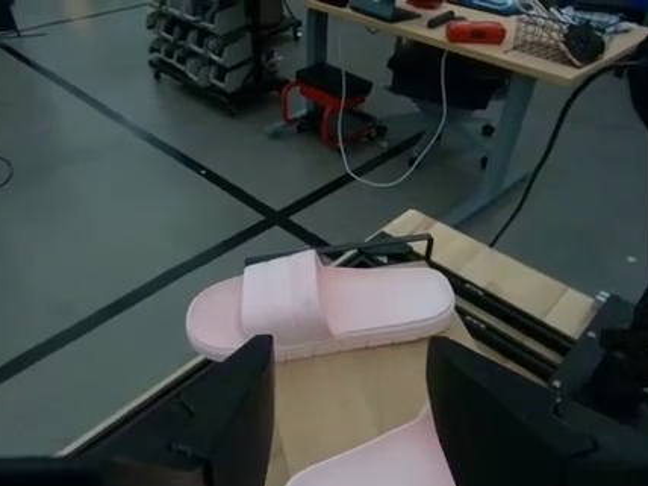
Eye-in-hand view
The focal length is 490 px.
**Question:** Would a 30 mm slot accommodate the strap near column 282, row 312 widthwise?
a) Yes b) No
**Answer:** b) No

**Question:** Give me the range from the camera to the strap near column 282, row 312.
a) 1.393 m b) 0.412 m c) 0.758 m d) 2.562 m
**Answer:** b) 0.412 m

